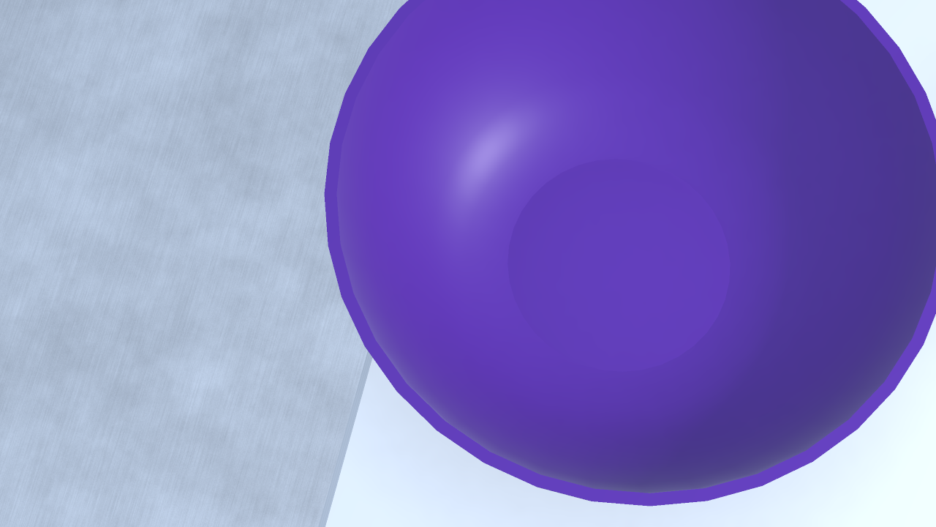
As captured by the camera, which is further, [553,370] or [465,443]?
[553,370]

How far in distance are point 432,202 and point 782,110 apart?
97 millimetres

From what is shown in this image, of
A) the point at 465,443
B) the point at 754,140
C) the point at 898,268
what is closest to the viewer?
the point at 465,443

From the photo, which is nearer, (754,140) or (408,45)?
(408,45)

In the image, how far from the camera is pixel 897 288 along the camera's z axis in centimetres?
45.4

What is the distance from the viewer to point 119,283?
4.665 feet

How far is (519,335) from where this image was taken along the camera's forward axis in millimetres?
489

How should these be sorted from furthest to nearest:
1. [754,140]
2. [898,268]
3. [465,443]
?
[754,140]
[898,268]
[465,443]

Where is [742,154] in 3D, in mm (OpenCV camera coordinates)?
(75, -30, 499)

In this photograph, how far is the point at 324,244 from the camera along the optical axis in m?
1.43

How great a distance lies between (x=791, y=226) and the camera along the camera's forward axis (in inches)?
19.36

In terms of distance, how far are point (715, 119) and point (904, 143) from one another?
0.06 m

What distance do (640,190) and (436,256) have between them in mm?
61

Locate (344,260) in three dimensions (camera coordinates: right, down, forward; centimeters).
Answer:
(-2.9, -0.1, 43.6)

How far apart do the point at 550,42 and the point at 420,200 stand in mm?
56

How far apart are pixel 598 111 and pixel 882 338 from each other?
0.345 ft

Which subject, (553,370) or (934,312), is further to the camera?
(553,370)

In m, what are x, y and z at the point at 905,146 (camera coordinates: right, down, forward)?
(0.110, -0.029, 0.458)

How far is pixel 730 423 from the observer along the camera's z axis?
18.42 inches

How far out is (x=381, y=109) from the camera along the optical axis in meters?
0.46

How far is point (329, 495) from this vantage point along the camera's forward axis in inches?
18.98

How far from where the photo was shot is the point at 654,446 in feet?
1.53

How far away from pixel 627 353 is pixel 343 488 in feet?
0.28
